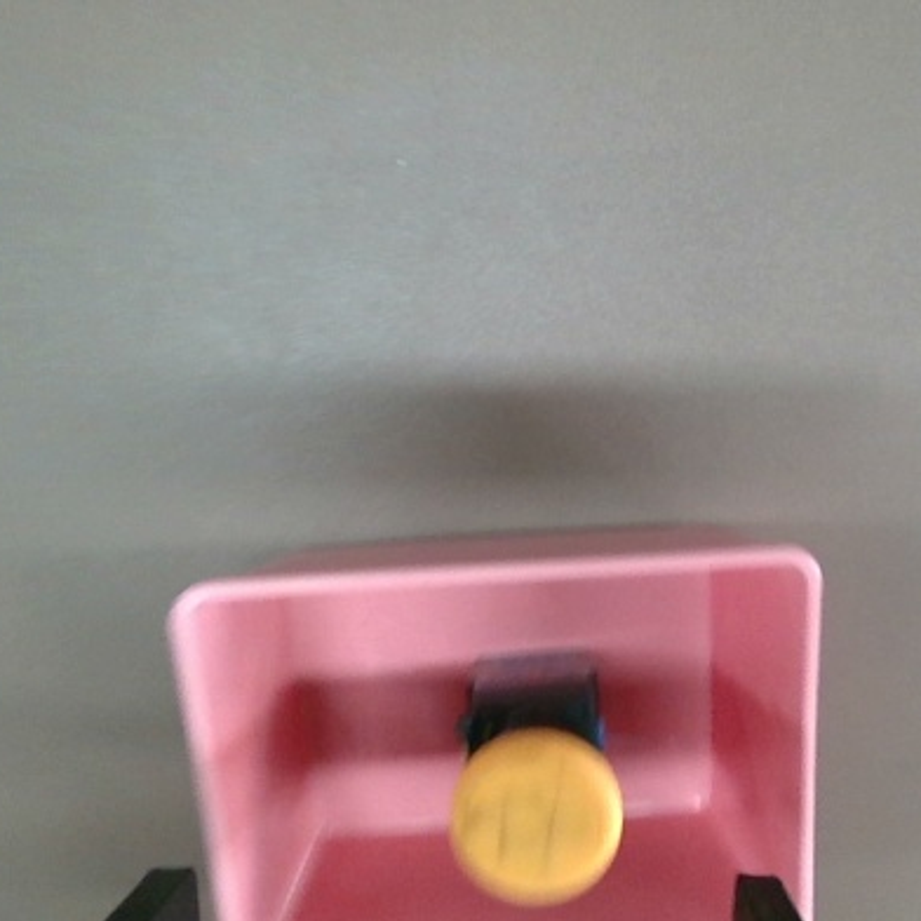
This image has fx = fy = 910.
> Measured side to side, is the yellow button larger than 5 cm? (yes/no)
no
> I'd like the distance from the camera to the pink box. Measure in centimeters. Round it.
27 cm
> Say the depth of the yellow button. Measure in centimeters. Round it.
20 cm
